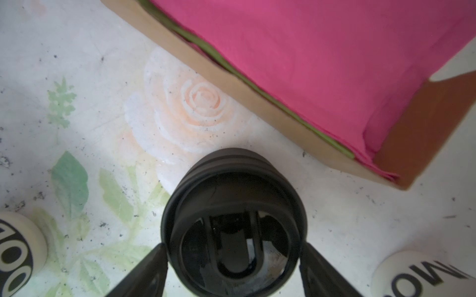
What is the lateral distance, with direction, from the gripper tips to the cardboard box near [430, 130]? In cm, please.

9.1 cm right.

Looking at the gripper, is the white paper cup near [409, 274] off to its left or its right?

Right.

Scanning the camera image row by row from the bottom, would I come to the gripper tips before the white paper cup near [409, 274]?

No.

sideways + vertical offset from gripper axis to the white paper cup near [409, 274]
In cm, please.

12.9 cm right, 4.0 cm down.

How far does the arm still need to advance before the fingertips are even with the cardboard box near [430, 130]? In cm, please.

Around 1.2 cm.

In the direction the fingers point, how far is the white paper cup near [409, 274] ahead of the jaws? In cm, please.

Around 1.1 cm.

